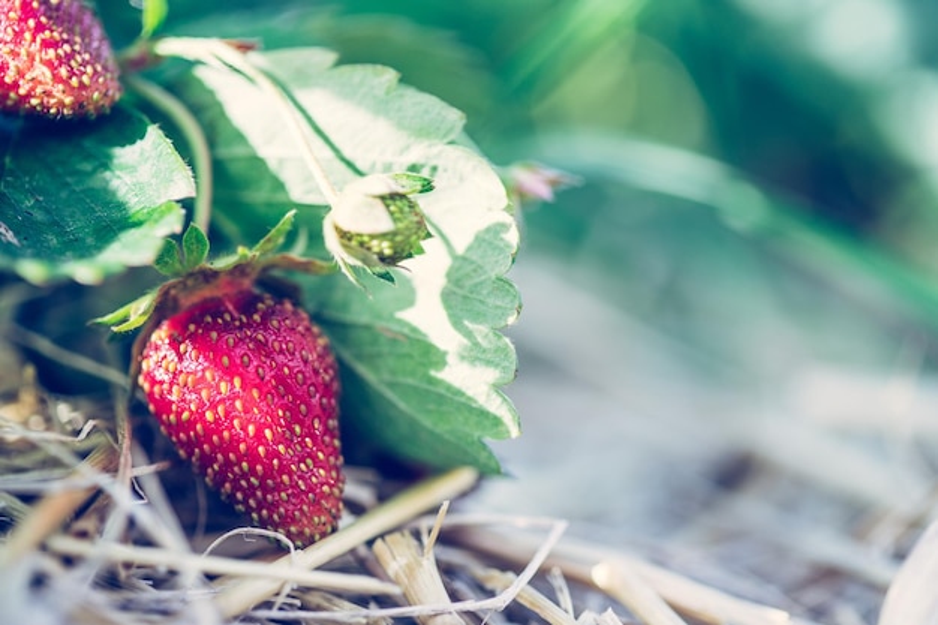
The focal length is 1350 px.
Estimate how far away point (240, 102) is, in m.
0.192
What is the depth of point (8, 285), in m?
0.213
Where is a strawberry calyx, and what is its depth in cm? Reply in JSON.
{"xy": [209, 276], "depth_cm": 17.8}
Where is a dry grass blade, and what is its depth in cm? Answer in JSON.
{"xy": [221, 567], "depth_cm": 16.2}
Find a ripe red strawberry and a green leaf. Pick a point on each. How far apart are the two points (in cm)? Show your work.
Ripe red strawberry: at (253, 406), depth ≈ 17.6 cm
Green leaf: at (418, 303), depth ≈ 18.5 cm
Difference in the image plane ≈ 2.5 cm
Depth difference = 18.5 - 17.6 = 0.9 cm
Straight-line distance = √(difference in the image plane² + depth difference²) = √(2.5² + 0.9²) = 2.7 cm
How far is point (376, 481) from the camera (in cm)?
20.4
